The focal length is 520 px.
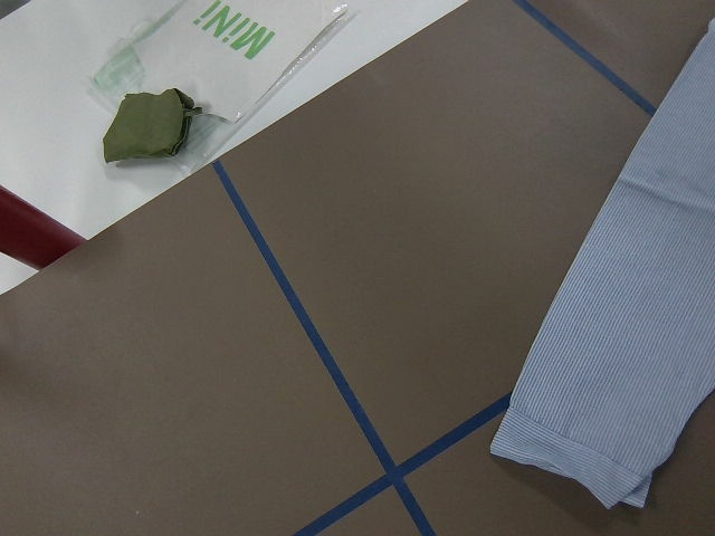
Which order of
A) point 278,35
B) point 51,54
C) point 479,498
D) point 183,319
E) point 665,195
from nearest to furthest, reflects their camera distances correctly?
point 479,498 → point 665,195 → point 183,319 → point 278,35 → point 51,54

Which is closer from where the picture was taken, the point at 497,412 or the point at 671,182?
the point at 497,412

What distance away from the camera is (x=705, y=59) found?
1.713ft

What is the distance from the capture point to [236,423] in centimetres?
48.3

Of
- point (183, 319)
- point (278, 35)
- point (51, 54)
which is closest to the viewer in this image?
point (183, 319)

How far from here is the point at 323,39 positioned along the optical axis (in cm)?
78.7

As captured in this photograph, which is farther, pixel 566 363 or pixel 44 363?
pixel 44 363

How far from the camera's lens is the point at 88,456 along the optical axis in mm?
501

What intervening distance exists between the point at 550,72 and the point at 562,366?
0.320m

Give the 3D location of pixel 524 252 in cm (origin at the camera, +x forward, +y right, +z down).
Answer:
(48.8, 15.6, -1.7)

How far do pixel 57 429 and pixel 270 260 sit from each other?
271mm

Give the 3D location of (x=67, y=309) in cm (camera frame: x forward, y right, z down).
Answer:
(57.2, -32.0, 4.3)

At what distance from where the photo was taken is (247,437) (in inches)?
18.76

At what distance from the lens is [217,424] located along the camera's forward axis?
0.487 meters

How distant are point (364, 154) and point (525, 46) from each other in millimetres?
218

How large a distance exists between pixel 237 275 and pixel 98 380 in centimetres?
17.6

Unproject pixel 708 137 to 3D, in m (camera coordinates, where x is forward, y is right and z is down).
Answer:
(0.491, 0.333, -0.127)

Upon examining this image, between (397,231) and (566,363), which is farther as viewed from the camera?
(397,231)

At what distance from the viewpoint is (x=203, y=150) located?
750mm

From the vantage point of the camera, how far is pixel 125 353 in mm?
536

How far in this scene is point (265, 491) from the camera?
45.4 cm

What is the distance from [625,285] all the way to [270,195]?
0.363 meters

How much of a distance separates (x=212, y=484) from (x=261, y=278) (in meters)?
0.199
